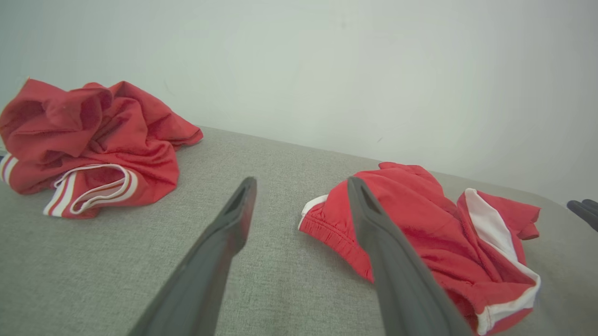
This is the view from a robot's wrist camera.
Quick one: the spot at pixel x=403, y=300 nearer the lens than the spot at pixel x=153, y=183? yep
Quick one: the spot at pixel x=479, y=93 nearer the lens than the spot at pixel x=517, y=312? nope
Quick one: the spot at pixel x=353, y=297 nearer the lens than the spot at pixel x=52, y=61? yep
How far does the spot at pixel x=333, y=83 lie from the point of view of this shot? approx. 55.9 cm
